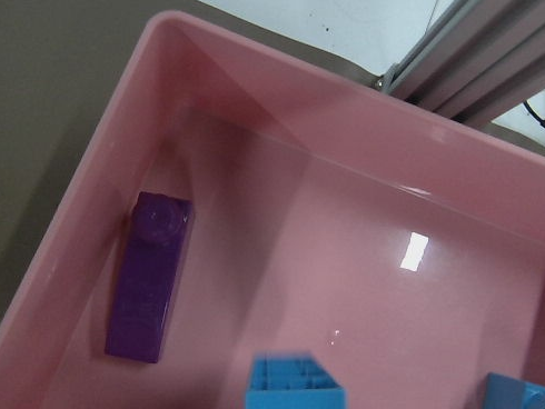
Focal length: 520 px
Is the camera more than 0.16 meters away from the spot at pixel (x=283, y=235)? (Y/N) Y
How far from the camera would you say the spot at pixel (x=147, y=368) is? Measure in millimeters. around 318 millimeters
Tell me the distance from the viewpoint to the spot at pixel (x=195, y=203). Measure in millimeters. around 339 millimeters
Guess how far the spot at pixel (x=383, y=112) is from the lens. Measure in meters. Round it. around 0.27 meters
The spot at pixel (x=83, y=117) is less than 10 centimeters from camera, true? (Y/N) N
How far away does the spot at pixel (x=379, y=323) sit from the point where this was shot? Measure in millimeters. around 341 millimeters
